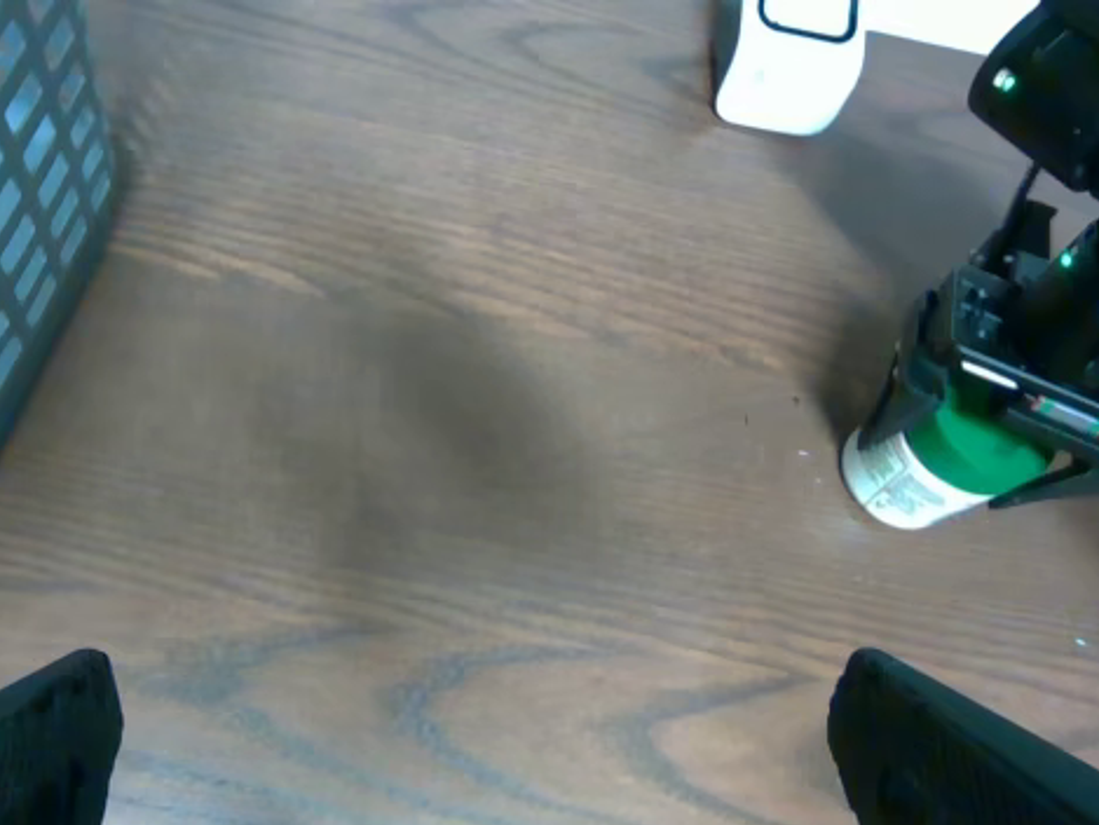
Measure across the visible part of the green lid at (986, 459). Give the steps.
Real span ≈ 5.4 cm
Edge pixels: (938, 410), (1014, 487)
Apparent span = √((1014 - 938)² + (487 - 410)²) = 108 px
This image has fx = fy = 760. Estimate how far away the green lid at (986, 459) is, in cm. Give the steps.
Distance = focal length × real span / apparent span = 760 × 5.4 / 108 = 38.0 cm
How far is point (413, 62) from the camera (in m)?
0.529
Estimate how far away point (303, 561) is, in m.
0.377
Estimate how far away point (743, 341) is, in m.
0.473
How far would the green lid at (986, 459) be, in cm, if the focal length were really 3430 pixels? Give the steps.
Distance = focal length × real span / apparent span = 3430 × 5.4 / 108 = 171.5 cm
